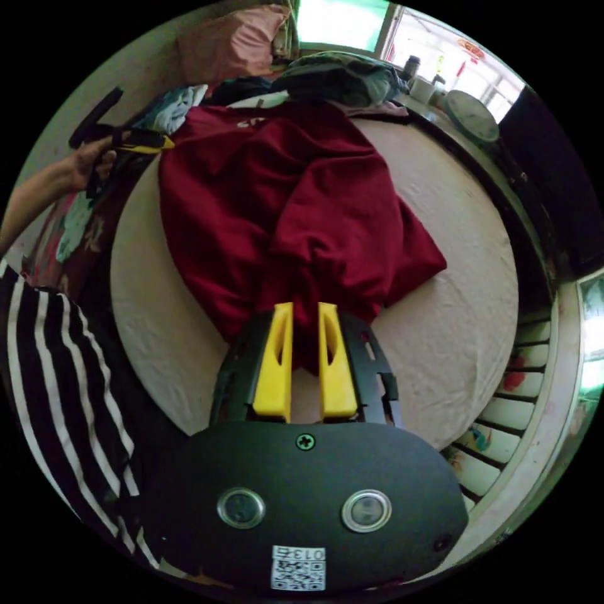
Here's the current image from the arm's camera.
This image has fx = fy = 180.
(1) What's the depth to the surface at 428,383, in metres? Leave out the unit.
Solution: 0.214
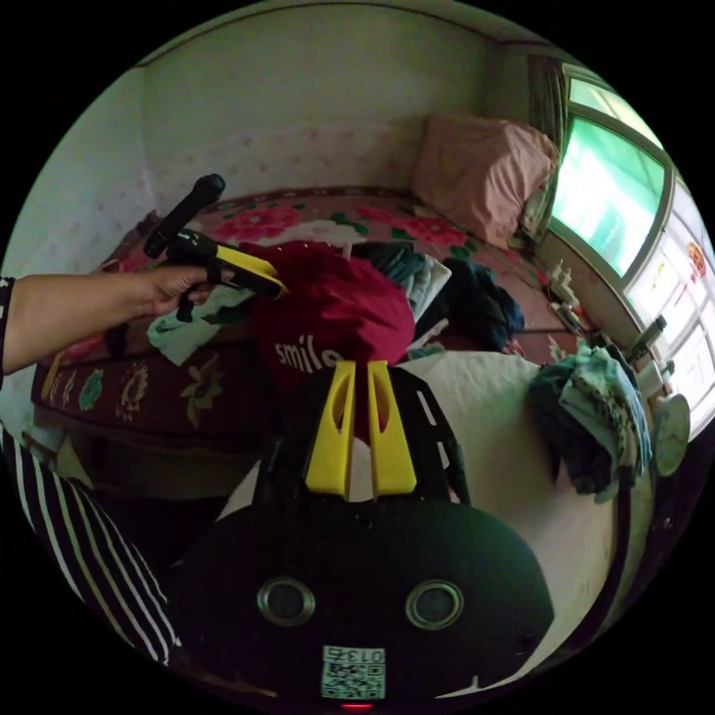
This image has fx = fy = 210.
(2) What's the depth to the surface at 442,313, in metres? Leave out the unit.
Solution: 0.547
